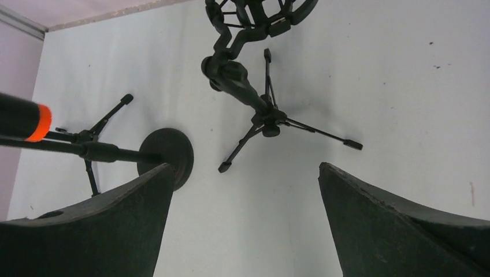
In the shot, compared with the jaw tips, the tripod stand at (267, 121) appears higher.
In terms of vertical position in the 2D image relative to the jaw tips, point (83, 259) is further down.
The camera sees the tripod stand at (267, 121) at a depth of 11.8 inches.
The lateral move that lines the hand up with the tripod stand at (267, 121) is 1.0 inches right.
